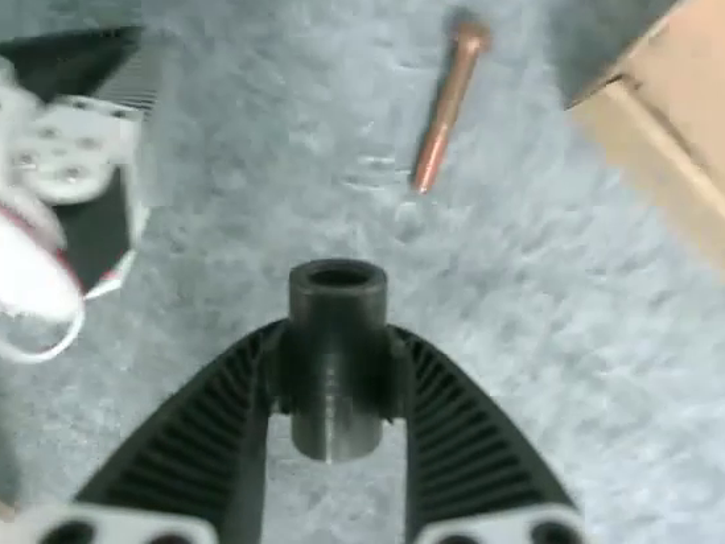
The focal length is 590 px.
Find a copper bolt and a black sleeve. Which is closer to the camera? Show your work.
Copper bolt: pixel (447, 107), depth ~ 24.9 cm
Black sleeve: pixel (338, 301), depth ~ 10.9 cm
Compare the depths: 10.9 < 24.9
Closer: black sleeve
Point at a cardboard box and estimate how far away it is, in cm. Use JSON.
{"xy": [683, 160], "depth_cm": 21.0}
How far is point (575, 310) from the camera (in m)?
0.258
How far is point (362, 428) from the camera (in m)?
0.116
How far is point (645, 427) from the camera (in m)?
0.260
